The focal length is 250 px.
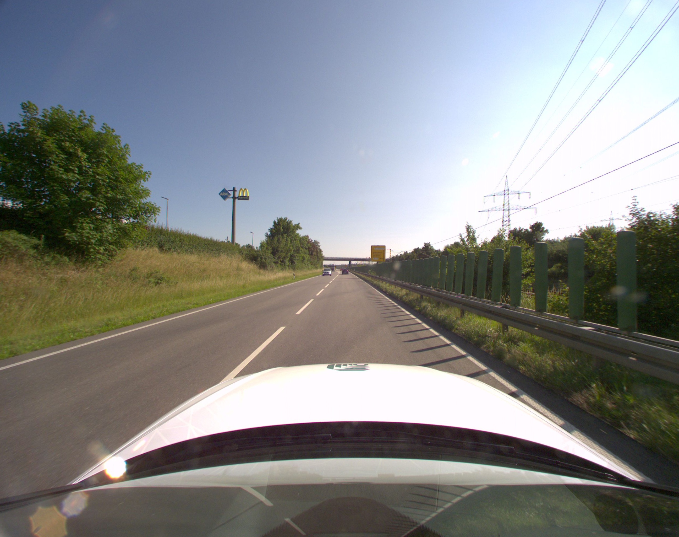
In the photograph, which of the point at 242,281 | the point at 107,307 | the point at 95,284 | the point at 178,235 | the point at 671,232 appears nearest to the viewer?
the point at 671,232

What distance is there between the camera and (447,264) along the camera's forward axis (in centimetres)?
851

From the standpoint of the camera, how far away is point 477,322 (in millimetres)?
6542

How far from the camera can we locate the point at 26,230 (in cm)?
1023

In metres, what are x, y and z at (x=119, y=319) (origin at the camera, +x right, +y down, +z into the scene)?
(-6.45, 1.48, 7.28)

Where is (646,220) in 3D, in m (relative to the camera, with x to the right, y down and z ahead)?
(6.35, -0.96, 5.34)

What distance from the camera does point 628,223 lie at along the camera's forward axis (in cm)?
505

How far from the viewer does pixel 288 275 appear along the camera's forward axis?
34680mm

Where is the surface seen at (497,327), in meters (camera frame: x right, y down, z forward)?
(3.47, 1.36, 5.74)

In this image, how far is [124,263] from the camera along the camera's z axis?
43.6 ft

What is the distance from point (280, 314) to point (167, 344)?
12.0 feet

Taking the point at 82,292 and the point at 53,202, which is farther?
the point at 53,202

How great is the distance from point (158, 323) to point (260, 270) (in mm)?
24290

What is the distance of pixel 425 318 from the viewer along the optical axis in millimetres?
7645

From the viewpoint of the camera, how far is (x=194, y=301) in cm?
1083

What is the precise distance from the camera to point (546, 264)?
4490mm

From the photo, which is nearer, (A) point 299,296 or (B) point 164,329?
(B) point 164,329

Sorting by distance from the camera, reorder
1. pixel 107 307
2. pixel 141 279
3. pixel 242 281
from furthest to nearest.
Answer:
pixel 242 281
pixel 141 279
pixel 107 307

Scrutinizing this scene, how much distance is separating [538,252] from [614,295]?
4.79 ft

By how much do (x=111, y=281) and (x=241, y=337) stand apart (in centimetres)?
980

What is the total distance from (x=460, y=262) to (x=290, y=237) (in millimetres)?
43018

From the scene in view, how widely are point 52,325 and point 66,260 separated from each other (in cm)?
425

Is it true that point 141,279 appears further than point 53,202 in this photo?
Yes
